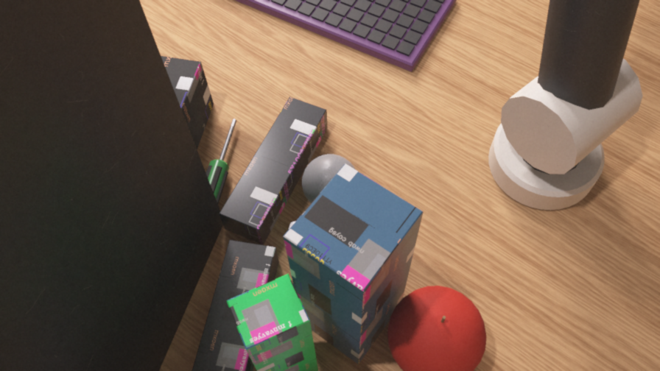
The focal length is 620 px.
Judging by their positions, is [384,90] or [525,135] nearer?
[525,135]

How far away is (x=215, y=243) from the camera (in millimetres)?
620

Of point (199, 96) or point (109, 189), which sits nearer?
point (109, 189)

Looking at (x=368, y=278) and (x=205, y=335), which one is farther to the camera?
(x=205, y=335)

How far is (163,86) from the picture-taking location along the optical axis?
1.408 feet

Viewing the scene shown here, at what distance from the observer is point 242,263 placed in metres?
0.569

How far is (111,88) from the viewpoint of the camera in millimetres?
366

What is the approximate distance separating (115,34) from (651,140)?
56.5 cm

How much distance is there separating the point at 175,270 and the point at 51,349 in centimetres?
16.8

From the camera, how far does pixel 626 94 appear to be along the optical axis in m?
0.541

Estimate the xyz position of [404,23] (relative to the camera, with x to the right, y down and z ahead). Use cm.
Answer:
(8.9, -19.2, 73.7)

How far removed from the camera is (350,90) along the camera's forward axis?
711 millimetres

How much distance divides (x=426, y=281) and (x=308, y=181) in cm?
14.9

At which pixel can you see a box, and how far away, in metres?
(352, 259), 0.402 metres

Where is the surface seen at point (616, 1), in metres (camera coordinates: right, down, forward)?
(0.204, -0.131, 0.441)

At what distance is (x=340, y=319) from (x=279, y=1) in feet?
1.441

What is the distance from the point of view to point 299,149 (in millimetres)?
630

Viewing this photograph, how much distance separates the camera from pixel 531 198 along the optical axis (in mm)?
614
